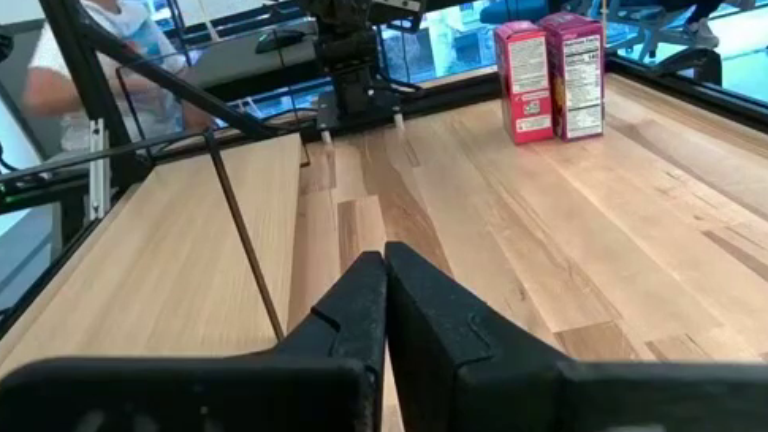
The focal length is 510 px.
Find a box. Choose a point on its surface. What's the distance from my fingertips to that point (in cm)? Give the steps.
Where the fingertips would meet: at (384, 262), depth ≈ 10.9 cm
Box: at (520, 38), depth ≈ 53.7 cm
Forward = object depth - fingertip depth = 53.7 - 10.9 = 42.8 cm
Right of the fingertips ≈ 18.4 cm
Down from the fingertips ≈ -16.2 cm
Straight-line distance = √(forward² + right² + down²) = √(42.8² + 18.4² + (-16.2)²) = 49.3 cm
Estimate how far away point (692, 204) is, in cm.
40.4
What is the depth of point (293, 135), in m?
0.670
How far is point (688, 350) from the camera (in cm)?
28.3
